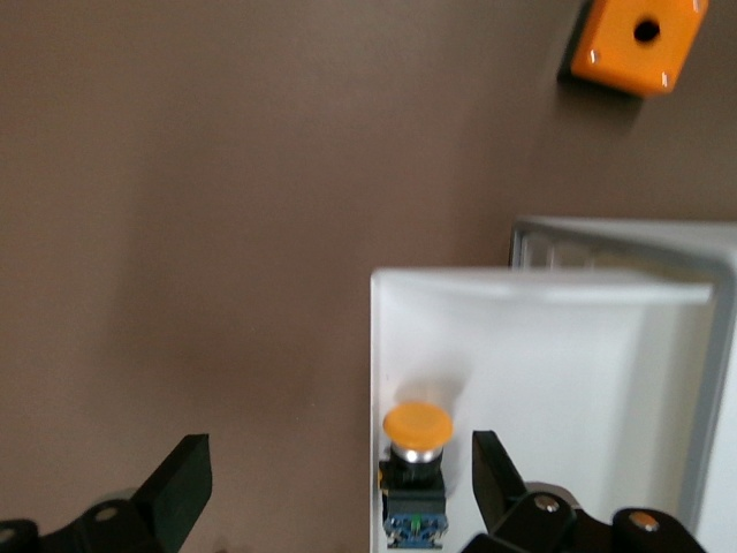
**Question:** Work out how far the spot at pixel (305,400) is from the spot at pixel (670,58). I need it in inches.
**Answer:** The distance of the spot at pixel (305,400) from the spot at pixel (670,58) is about 18.6 in.

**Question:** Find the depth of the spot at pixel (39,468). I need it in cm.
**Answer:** Measured from the camera, the spot at pixel (39,468) is 52.1 cm away.

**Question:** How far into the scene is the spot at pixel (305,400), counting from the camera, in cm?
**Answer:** The spot at pixel (305,400) appears at a camera distance of 50.2 cm.

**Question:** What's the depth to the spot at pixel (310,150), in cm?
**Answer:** From the viewpoint of this photo, the spot at pixel (310,150) is 43.9 cm away.

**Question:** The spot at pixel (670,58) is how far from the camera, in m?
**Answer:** The camera sees the spot at pixel (670,58) at a depth of 0.363 m.

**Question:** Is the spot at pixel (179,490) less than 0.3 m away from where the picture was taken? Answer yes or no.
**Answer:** Yes

